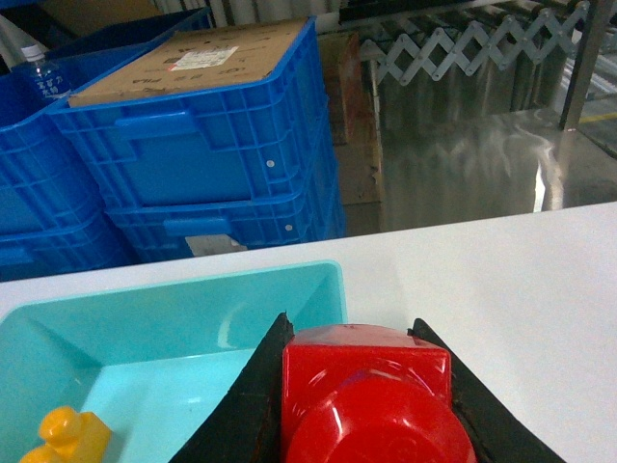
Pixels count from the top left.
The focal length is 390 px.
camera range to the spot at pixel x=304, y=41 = 0.615 meters.
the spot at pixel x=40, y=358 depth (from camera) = 0.379 meters.
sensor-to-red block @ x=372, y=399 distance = 0.061 meters.
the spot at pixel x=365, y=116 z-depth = 1.037 meters.
